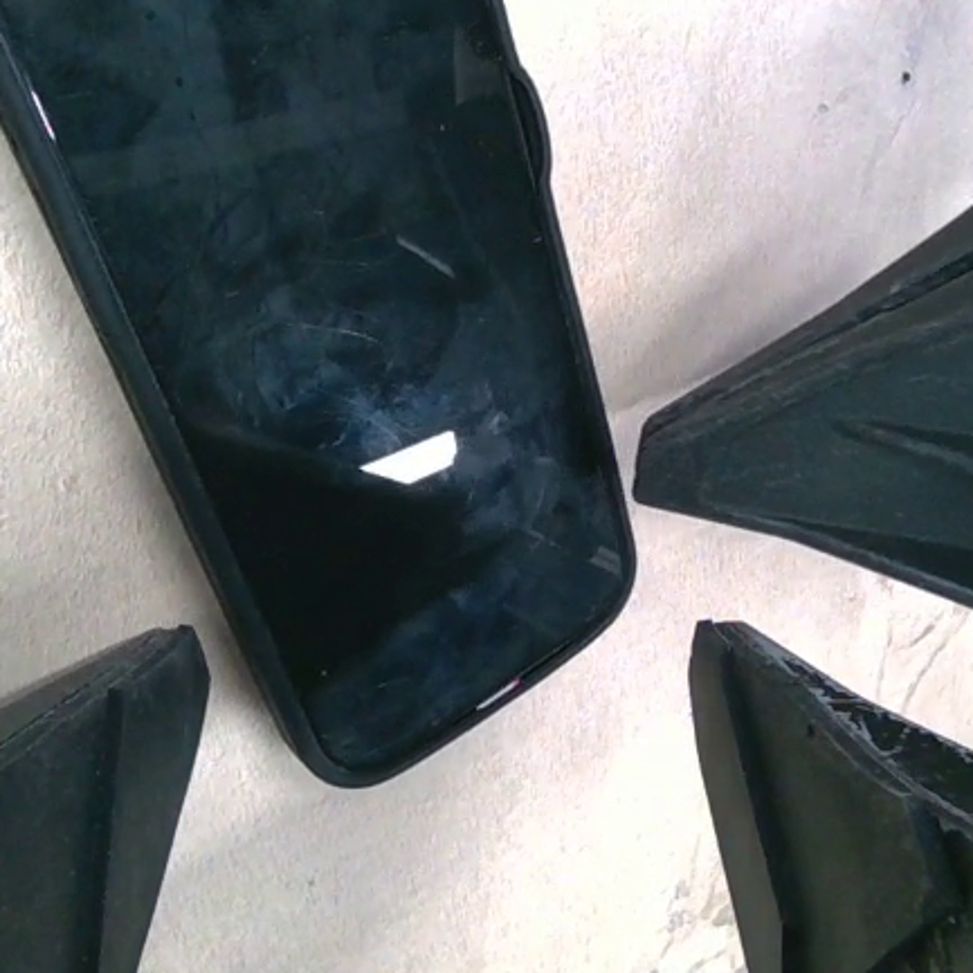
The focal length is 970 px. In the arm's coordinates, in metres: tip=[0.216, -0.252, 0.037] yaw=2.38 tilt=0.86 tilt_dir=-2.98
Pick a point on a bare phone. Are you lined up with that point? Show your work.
Bare phone: pixel (264, 102)
Spot straight below the gripper: (394, 617)
Offset right in the image ≈ -0.021 m
Offset up in the image ≈ 0.079 m
Image right, in the arm's axes = (cos(yaw), sin(yaw)) = (cos(2.38), sin(2.38)) = (-0.724, 0.690)
Image up, in the arm's axes = (-sin(yaw), cos(yaw)) = (-0.690, -0.724)
Move = offset right · image right + offset up · image up = -0.021 · (-0.724, 0.690) + 0.079 · (-0.690, -0.724) = (-0.039, -0.072) m
Target = tip + move = (0.216, -0.252) + (-0.039, -0.072) = (0.177, -0.324) m
Length of the move = √((-0.039)² + (-0.072)²) = 0.082 m
Lined up (within 0.02 m)? 0.082 ≥ 0.02, so no
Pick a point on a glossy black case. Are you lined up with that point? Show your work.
Glossy black case: pixel (151, 405)
Spot straight below the gripper: (394, 617)
Offset right in the image ≈ -0.039 m
Offset up in the image ≈ 0.038 m
Image right, in the arm's axes = (cos(yaw), sin(yaw)) = (cos(2.38), sin(2.38)) = (-0.724, 0.690)
Image up, in the arm's axes = (-sin(yaw), cos(yaw)) = (-0.690, -0.724)
Move = offset right · image right + offset up · image up = -0.039 · (-0.724, 0.690) + 0.038 · (-0.690, -0.724) = (0.002, -0.054) m
Target = tip + move = (0.216, -0.252) + (0.002, -0.054) = (0.218, -0.306) m
Length of the move = √(0.002² + (-0.054)²) = 0.054 m
Lined up (within 0.02 m)? 0.054 ≥ 0.02, so no
